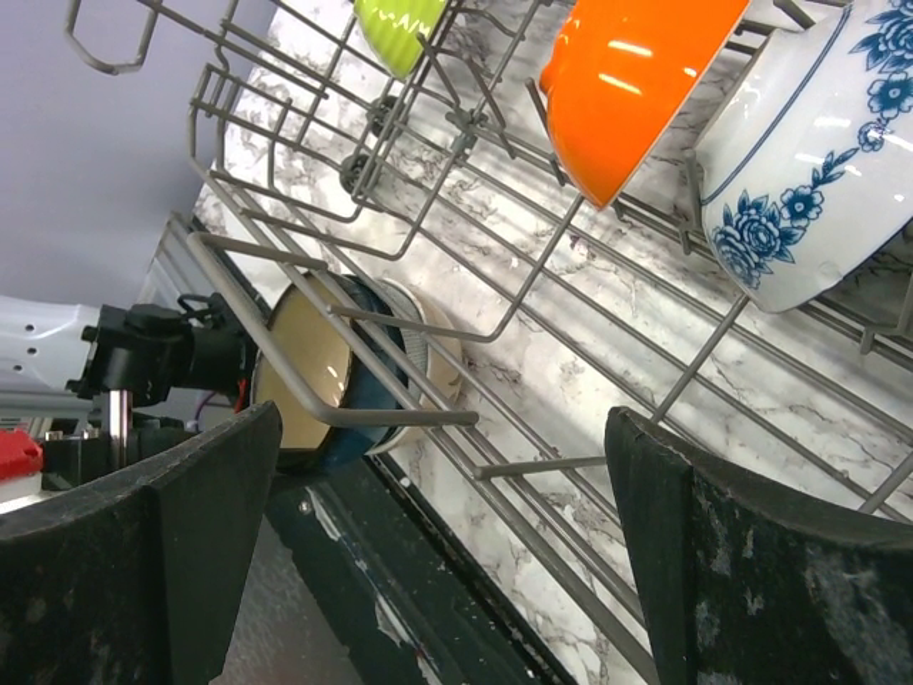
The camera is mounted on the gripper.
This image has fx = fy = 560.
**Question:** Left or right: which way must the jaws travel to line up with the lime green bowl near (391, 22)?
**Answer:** left

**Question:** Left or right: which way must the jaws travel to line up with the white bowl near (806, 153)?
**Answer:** right

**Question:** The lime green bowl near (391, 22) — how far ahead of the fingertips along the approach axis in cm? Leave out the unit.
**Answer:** 28.9

